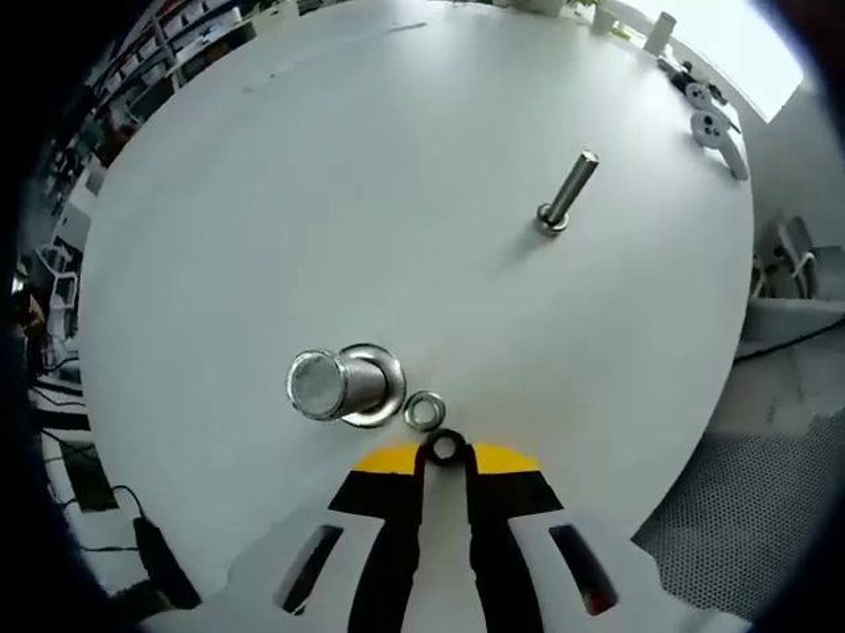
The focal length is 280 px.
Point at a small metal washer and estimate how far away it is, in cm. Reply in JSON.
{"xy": [424, 396], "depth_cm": 12.9}
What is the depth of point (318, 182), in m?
0.16
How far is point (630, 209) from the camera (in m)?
0.16
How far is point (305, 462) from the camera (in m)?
0.12
